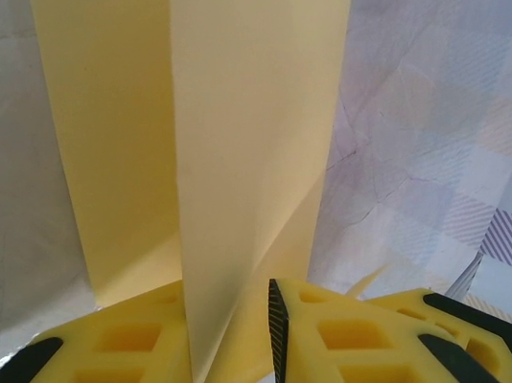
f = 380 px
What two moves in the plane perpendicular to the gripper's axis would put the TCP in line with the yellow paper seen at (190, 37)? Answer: 0.4 in left, 2.3 in up
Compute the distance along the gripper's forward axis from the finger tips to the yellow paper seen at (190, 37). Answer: 0.9 in
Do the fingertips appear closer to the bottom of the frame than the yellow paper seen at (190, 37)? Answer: yes
